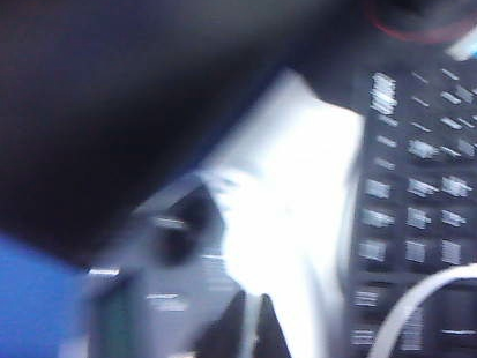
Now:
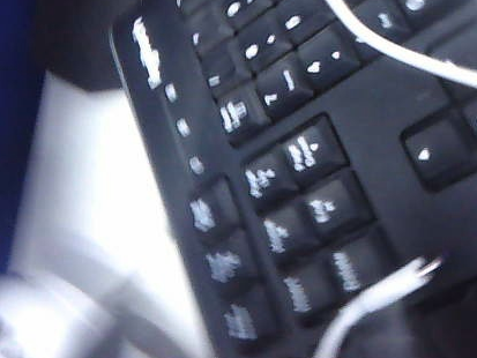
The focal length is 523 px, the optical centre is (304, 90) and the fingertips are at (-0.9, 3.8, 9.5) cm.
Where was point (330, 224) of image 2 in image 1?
[458, 228]
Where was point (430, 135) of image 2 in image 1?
out of view
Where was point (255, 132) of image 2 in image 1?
[432, 164]
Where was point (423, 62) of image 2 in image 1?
out of view
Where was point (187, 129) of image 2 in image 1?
[391, 144]
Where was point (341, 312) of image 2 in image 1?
[442, 271]
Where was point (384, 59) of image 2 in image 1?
out of view
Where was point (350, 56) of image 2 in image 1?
out of view
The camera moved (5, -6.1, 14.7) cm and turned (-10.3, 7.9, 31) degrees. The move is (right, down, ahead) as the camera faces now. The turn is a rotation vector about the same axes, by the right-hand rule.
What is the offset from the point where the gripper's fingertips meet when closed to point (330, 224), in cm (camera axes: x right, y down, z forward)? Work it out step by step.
Match in image 1: (458, 228)
Lens distortion: small
With the camera's turn undone = (458, 228) rotated by (10.3, -7.9, -31) degrees = (405, 58)
Parallax in y = 58 - 224 = -166 px
Pixels from centre = 58 - 90 = -32 px
Depth = (focal length × move down - pixels from centre × move ahead) / parallax = (523 × (-6.1) - (-32) × 14.7) / (-166) = (-3190.3 - (-470.4)) / (-166) = -2719.9 / (-166) = 16.4 cm
Right of the camera = (x - centre x) × depth / focal length = (330 - 304) × 16.4 / 523 = 0.8 cm
Down from the camera = (y - centre y) × depth / focal length = (224 - 90) × 16.4 / 523 = 4.2 cm
Offset = (right, down, depth) - fingertips = (0.8, 4.2, 16.4) - (-0.9, 3.8, 9.5) = (1.7, 0.4, 6.9) cm
Would the fingertips close on that exact spot? no
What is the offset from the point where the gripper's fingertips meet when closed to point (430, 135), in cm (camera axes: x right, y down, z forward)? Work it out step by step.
Match in image 1: out of view, so can't triangulate
Depth by eye ≈ 15.2 cm
Right of the camera = (x - centre x) × depth / focal length = (430 - 304) × 15.2 / 523 = 3.7 cm
Down from the camera = (y - centre y) × depth / focal length = (135 - 90) × 15.2 / 523 = 1.3 cm
Offset = (right, down, depth) - fingertips = (3.7, 1.3, 15.2) - (-0.9, 3.8, 9.5) = (4.6, -2.5, 5.7) cm
Would the fingertips close on that exact spot? no
